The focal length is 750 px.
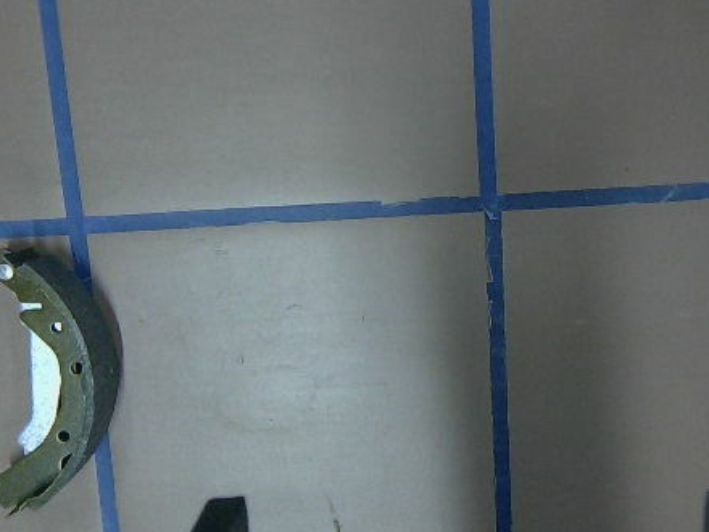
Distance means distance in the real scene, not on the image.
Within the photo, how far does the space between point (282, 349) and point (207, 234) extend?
81mm

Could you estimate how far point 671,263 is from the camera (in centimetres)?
42.6

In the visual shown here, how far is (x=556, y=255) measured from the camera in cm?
43.0

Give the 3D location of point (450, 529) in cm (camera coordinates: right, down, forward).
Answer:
(6.0, 16.3, 46.5)

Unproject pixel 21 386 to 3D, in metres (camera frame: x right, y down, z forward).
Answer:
(-0.198, 0.072, 0.466)

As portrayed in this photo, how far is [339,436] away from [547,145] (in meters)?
0.21

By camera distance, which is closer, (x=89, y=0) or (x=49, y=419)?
(x=89, y=0)

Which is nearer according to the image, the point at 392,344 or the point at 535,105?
the point at 535,105

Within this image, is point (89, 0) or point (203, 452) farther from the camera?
point (203, 452)

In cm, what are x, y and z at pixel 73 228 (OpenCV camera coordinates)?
(-16.2, -2.2, 44.7)

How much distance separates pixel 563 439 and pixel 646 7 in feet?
0.84

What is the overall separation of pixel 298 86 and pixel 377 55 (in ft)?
0.16

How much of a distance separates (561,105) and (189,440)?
0.30m

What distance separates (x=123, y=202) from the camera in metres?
0.44

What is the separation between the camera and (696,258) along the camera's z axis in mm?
424

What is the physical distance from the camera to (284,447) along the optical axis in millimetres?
463

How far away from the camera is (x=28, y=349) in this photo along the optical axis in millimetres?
462

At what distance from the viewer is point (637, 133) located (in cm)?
41.4

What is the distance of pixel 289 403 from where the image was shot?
18.01 inches

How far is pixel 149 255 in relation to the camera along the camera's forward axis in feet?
1.47

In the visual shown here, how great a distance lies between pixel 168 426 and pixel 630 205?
305mm
